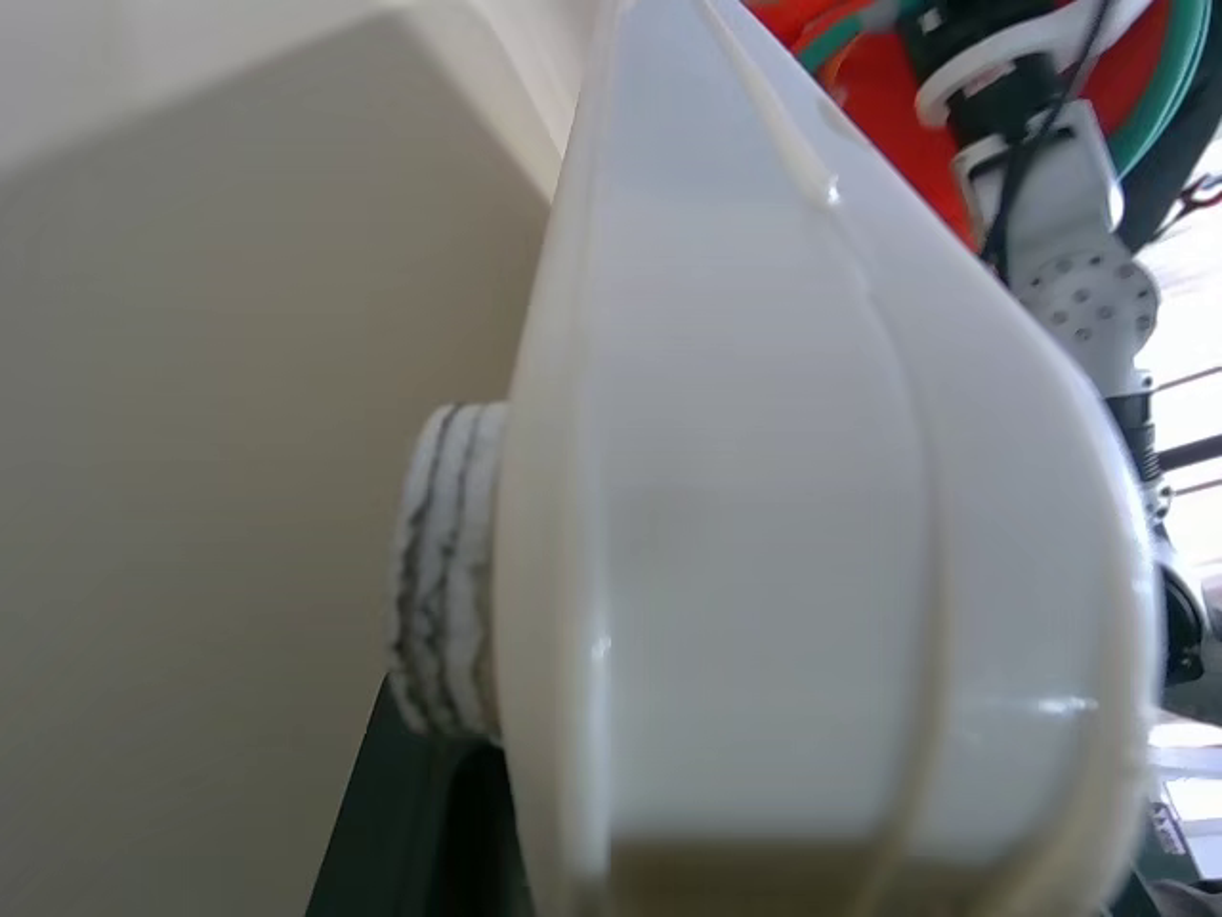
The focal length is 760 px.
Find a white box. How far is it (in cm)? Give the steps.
Pixel: (800, 497)
Opposite edges: (501, 458), (1127, 458)
Apparent span = 1127 − 501 = 626 px
True span ≈ 5.7 cm
Depth = focal length × true span / apparent span = 760 × 5.7 / 626 = 6.9 cm
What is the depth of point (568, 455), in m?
0.065
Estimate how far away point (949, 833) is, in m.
0.064
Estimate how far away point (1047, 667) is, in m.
0.064
